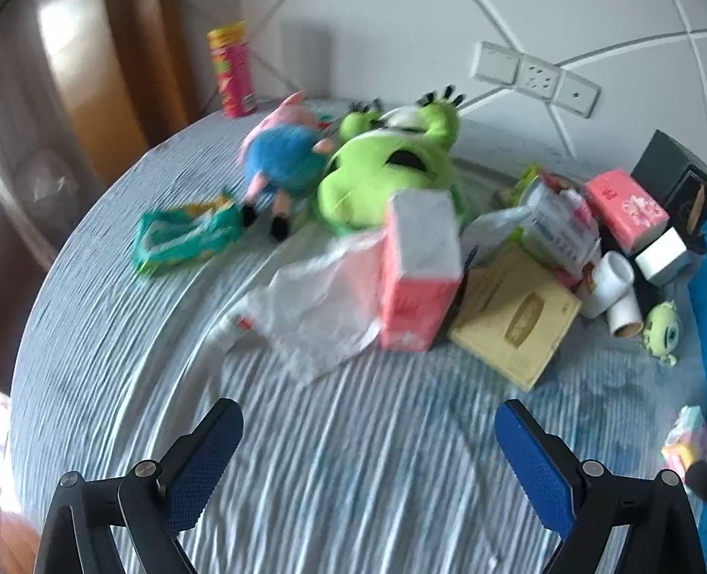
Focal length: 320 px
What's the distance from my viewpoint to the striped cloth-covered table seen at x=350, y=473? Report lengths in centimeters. 22.0cm
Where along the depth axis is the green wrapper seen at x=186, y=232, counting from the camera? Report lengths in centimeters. 33.3cm
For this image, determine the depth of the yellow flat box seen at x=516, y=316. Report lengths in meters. 0.251m
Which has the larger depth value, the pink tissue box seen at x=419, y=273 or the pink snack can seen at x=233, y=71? the pink snack can
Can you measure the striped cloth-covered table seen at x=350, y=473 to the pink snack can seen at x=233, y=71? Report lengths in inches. 25.6in
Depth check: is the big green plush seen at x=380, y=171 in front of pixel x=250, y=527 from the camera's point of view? no
